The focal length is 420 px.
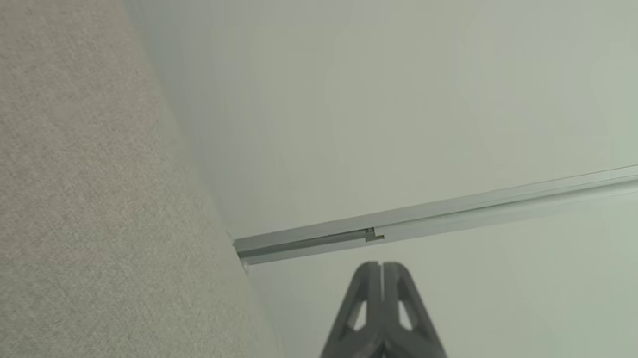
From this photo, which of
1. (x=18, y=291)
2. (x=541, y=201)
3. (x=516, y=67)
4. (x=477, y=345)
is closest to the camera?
(x=18, y=291)

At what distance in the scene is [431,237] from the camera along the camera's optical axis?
2.497 feet

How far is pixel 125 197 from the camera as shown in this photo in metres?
0.281

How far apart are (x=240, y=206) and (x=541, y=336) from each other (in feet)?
2.304

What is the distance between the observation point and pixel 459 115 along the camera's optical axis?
2.192 ft

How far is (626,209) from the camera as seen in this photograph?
72.1 cm

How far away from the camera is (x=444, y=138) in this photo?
2.244 feet

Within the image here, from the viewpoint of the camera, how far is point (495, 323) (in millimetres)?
830

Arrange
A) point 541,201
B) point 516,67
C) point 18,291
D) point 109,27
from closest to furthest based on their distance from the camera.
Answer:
1. point 18,291
2. point 109,27
3. point 516,67
4. point 541,201

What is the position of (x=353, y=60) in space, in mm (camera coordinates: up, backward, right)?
(172, -646, 54)

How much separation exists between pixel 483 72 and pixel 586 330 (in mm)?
639

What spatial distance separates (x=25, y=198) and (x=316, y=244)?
59.5 cm

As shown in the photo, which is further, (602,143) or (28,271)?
(602,143)

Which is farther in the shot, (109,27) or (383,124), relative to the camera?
(383,124)

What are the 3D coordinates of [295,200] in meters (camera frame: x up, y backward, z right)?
(-0.038, -0.737, -0.039)

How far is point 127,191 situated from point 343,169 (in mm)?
456

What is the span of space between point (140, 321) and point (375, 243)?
0.558 m

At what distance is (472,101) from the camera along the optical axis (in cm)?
65.9

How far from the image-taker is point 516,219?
738 mm

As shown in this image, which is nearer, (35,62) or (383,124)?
(35,62)

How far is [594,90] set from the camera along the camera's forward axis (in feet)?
2.102

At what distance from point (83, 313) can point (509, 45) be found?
0.630 metres

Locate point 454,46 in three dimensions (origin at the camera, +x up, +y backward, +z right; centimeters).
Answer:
(19.6, -63.0, 20.1)
